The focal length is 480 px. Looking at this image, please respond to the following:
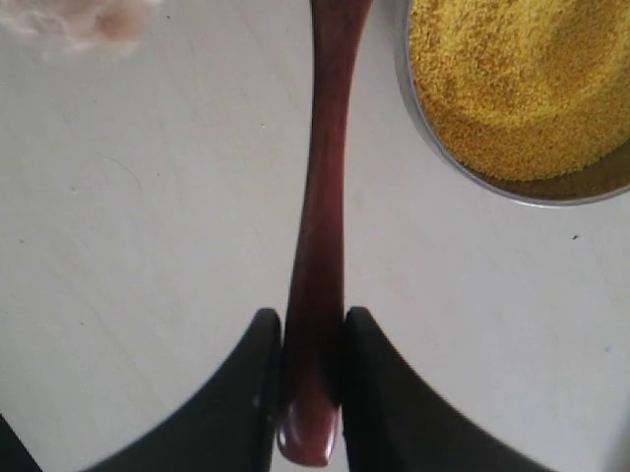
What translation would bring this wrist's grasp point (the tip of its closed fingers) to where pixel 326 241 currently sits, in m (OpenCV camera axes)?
(0.003, -0.026, -0.013)

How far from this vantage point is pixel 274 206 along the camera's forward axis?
26.7 centimetres

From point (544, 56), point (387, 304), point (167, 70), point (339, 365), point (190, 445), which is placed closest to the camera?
point (190, 445)

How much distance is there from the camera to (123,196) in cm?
26.3

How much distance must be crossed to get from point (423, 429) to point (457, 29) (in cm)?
17.6

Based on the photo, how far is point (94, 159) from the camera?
0.843ft

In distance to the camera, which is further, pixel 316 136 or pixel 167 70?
pixel 167 70

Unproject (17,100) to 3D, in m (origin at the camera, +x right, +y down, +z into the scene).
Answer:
(-0.150, -0.058, 0.248)

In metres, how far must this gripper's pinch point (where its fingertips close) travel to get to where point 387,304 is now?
0.171

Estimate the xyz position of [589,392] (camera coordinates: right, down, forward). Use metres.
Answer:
(0.171, 0.110, 0.304)

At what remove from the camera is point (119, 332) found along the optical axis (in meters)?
0.282

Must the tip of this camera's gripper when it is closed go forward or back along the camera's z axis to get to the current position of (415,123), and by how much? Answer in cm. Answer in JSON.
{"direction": "forward", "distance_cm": 8.7}

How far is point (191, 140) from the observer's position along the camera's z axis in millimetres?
257

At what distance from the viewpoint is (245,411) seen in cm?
7.4

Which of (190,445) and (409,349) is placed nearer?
(190,445)

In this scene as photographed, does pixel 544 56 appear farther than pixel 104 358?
No

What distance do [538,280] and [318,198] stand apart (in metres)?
0.222

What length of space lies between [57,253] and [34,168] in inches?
1.86

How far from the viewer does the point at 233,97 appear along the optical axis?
25.2cm

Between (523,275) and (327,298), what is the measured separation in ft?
0.703

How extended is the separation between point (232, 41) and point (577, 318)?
251mm

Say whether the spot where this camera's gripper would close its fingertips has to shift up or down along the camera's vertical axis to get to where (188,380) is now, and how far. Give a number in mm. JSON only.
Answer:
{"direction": "down", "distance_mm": 67}

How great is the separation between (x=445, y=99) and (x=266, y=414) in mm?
165

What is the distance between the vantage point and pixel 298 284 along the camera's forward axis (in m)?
0.106

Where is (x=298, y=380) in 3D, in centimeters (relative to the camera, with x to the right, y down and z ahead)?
(-0.3, 3.5, 10.2)

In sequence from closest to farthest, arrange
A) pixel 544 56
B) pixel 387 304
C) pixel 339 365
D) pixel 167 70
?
pixel 339 365 → pixel 544 56 → pixel 167 70 → pixel 387 304

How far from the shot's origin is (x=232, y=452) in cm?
6.3
